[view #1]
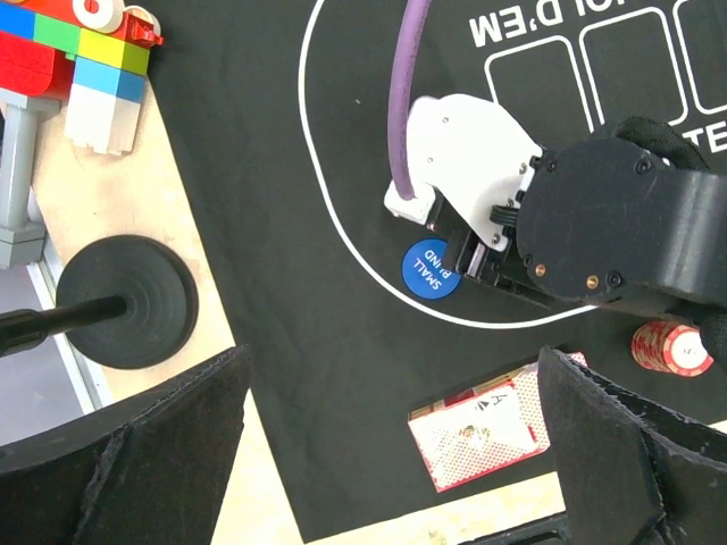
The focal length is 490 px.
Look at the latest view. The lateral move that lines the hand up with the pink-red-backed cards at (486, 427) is 0.062 meters to the right.
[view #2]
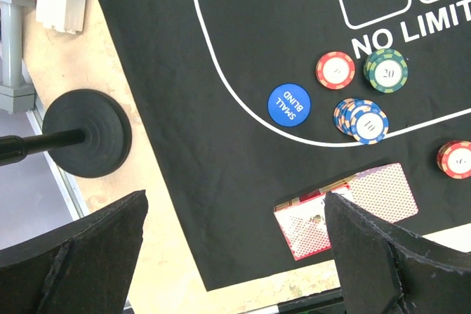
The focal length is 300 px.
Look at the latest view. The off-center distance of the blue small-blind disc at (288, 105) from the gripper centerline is 0.051 meters to the right.
